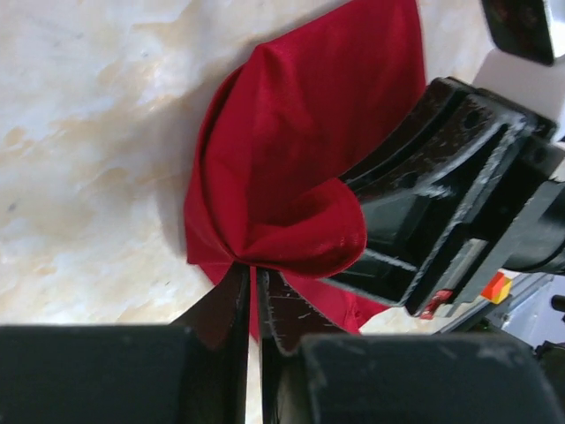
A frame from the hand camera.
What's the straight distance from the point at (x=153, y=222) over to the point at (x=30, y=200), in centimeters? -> 5.0 centimetres
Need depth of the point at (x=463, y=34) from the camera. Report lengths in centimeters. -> 27.1 centimetres
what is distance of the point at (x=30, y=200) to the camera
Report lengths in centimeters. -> 13.2 centimetres
